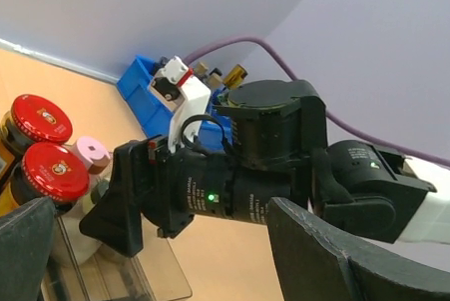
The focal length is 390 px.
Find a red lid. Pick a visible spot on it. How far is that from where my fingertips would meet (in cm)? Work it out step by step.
Where the fingertips would meet: pixel (159, 204), depth ~ 14.9 cm
Red lid: pixel (38, 118), depth ~ 38.4 cm
Ahead = object depth - fingertip depth = 38.4 - 14.9 = 23.5 cm
Right of the fingertips ~ -12.9 cm
Down from the fingertips ~ -5.9 cm
Distance = sqrt(ahead**2 + right**2 + down**2) = sqrt(23.5**2 + (-12.9)**2 + (-5.9)**2) = 27.4 cm
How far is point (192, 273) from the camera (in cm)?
61.2
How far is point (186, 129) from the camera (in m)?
0.356
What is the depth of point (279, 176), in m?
0.311
